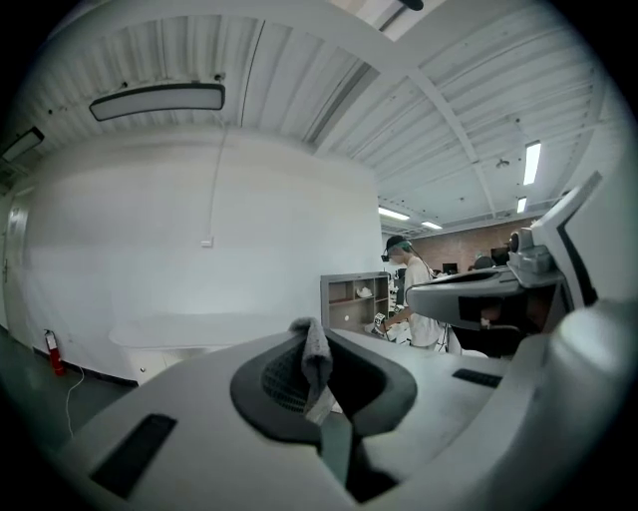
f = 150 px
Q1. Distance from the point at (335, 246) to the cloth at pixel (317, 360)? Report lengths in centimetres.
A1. ~163.9 cm

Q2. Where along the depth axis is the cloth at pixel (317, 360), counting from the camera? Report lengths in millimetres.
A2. ~61 mm

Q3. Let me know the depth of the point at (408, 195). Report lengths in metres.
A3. ~2.889 m

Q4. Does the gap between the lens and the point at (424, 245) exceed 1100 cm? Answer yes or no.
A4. no

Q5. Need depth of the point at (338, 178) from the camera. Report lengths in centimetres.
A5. ~184.5 cm

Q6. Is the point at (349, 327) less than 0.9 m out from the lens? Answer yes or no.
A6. no

